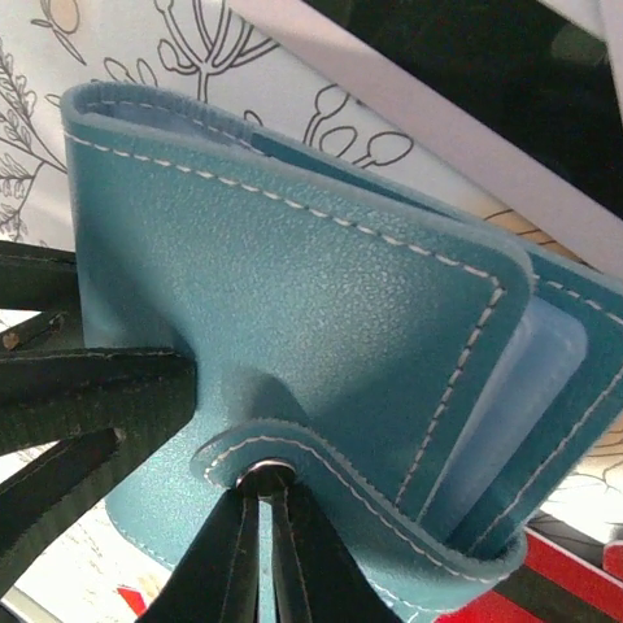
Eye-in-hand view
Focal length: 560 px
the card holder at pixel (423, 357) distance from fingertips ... 4 cm
